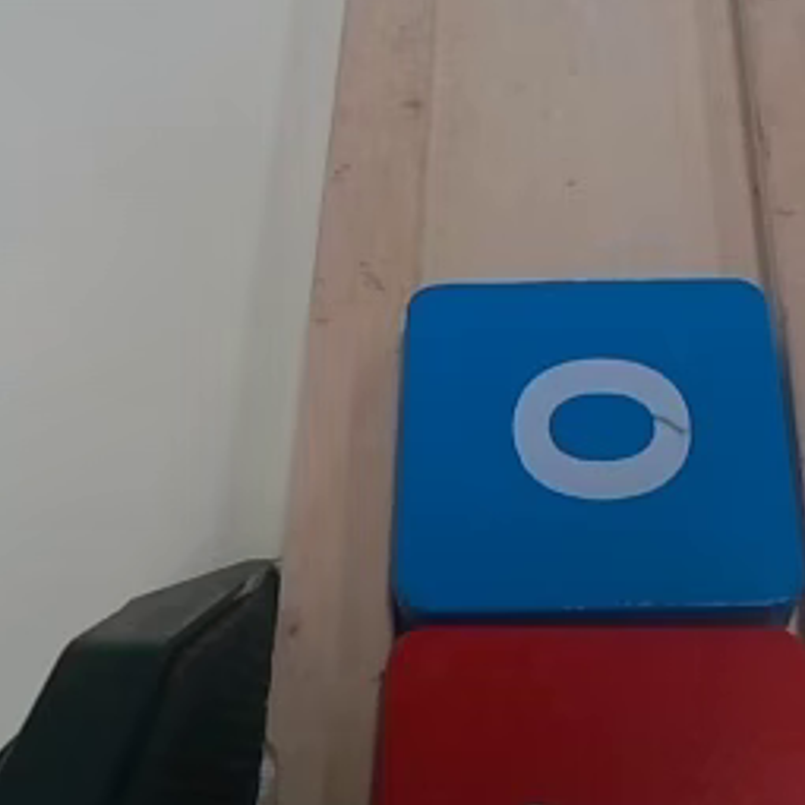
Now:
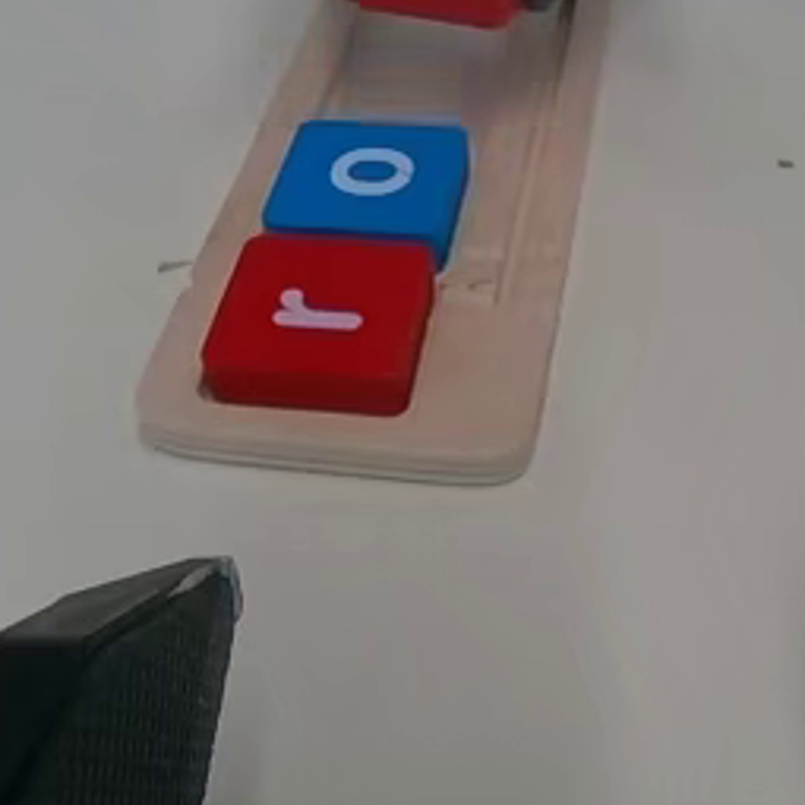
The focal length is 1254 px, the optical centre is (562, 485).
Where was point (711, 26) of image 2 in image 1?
out of view
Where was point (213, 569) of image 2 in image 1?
on the gripper
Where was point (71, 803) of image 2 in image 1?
on the gripper
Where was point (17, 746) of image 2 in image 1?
on the gripper
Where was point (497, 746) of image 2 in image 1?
out of view
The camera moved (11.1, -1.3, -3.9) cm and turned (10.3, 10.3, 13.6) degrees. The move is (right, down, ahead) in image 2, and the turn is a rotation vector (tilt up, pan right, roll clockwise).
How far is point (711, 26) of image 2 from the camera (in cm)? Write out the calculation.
Match in image 1: out of view, so can't triangulate
Estimated depth ≈ 27.9 cm
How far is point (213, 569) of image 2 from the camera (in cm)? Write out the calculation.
Match in image 1: it moves with the camera, so can't triangulate
Estimated depth ≈ 10.0 cm
